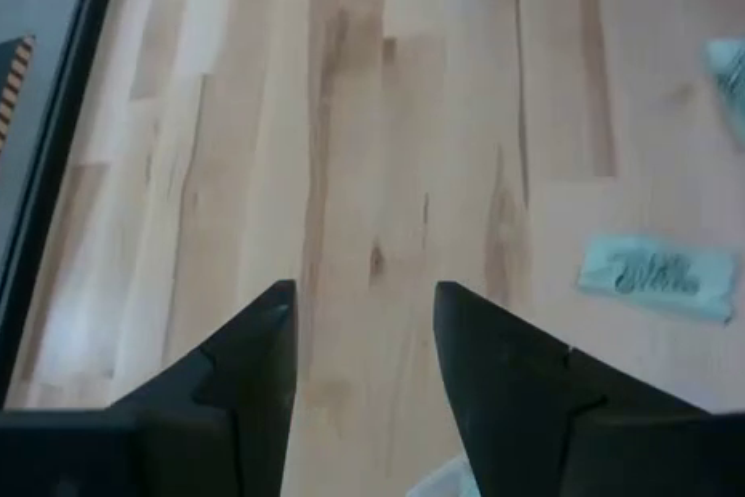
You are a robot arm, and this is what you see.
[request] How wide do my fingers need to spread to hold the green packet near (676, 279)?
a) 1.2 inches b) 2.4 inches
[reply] a
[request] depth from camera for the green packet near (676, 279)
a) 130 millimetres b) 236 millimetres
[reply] b
